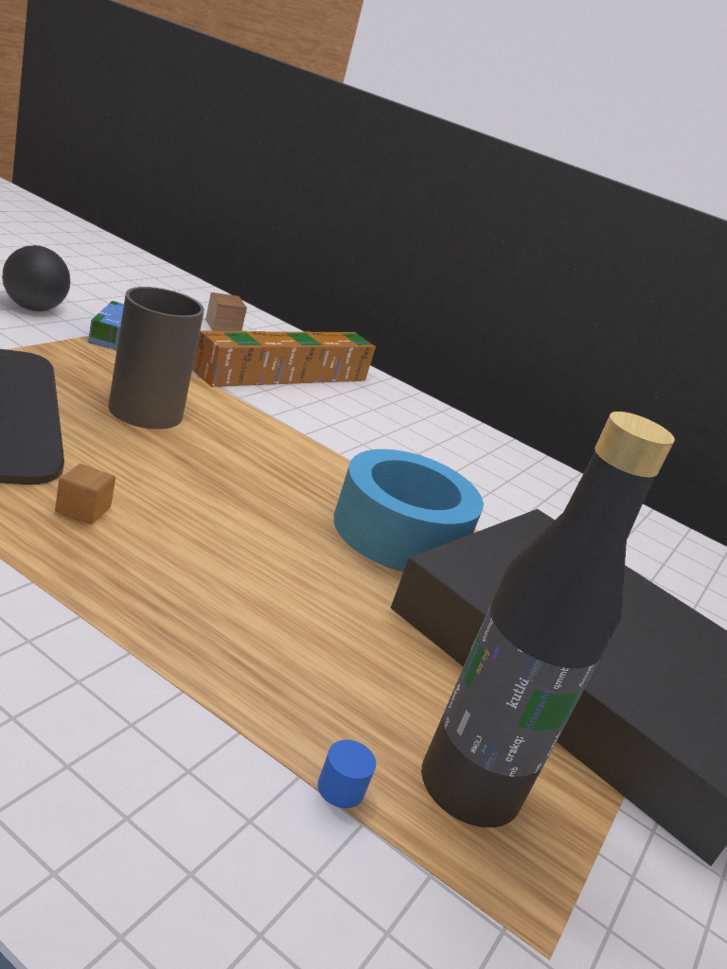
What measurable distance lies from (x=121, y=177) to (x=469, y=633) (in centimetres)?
110.9

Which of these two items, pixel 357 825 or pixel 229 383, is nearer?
pixel 357 825

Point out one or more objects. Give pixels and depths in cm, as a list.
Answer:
- cylinder (346,773): 43.9 cm
- mug (154,357): 71.5 cm

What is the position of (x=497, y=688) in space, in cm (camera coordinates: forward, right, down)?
(42.6, 6.7, 10.1)

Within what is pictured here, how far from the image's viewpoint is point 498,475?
869 millimetres

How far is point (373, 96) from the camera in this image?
1.11 m

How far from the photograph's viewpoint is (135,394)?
2.398ft

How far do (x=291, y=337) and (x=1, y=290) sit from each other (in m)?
0.32

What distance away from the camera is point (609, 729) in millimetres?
512

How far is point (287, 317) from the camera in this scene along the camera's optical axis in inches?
50.41

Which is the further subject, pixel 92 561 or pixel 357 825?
pixel 92 561

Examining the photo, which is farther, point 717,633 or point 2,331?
point 2,331

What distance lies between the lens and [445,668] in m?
0.57

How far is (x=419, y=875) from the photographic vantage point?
0.42 m

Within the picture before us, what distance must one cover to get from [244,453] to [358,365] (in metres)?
0.26

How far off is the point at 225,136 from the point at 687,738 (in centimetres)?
107.3

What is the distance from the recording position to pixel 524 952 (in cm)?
40.4

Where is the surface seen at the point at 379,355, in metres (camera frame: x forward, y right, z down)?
(1.212, 0.022, -0.183)
